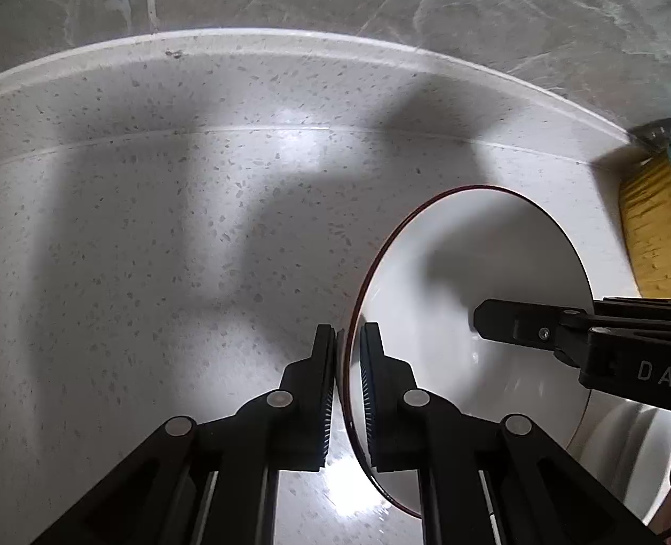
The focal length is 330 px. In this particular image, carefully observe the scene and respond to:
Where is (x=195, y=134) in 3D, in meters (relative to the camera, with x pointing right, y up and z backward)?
(-0.095, 0.091, -0.192)

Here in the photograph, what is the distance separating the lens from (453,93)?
185 mm

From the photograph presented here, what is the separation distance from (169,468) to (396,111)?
0.229 m

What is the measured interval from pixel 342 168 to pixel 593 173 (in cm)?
34.8

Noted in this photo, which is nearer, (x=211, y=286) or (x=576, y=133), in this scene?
(x=211, y=286)

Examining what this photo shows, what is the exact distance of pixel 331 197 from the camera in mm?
204

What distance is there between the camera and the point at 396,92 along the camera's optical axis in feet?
0.604

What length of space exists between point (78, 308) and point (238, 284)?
0.105 m

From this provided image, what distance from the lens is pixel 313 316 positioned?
187 mm

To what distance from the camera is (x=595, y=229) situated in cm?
28.7

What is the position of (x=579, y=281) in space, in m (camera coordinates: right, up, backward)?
(0.125, -0.007, -0.134)

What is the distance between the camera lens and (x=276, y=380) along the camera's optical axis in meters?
0.173

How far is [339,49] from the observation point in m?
0.143

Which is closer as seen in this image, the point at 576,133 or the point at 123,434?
the point at 123,434

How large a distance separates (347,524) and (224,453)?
0.160m

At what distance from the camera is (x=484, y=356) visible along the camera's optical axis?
0.168 m

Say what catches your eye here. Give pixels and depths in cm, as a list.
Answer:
- white bowl (481, 271): 16.4 cm
- speckled counter (144, 255): 17.1 cm
- raised ledge (251, 47): 13.3 cm

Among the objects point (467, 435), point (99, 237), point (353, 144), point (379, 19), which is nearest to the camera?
point (467, 435)
